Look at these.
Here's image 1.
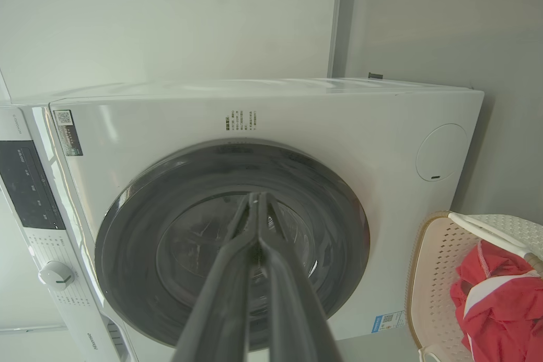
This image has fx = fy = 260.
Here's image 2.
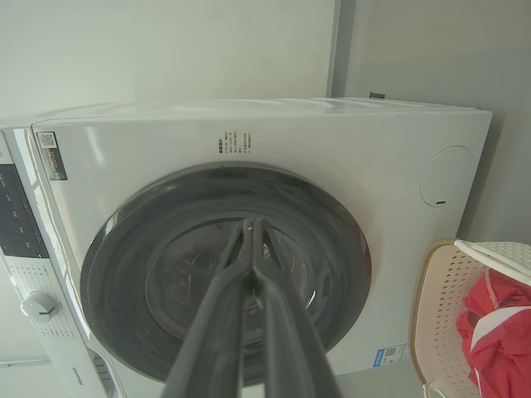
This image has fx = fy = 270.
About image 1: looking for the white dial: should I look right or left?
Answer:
left
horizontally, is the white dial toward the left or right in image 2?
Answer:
left
